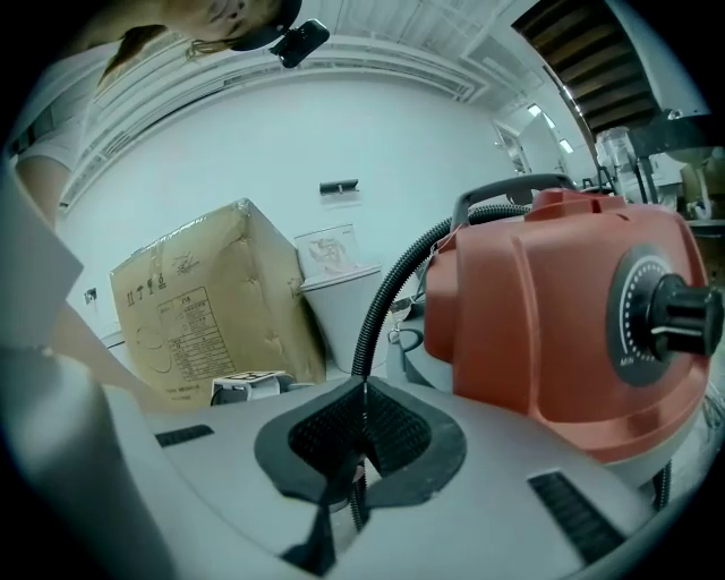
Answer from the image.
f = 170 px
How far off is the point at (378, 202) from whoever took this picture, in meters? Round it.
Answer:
~1.29 m
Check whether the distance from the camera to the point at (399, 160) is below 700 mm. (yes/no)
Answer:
no
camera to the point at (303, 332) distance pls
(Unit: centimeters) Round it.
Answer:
~57 cm
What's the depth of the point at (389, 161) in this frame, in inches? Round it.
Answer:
~51 in
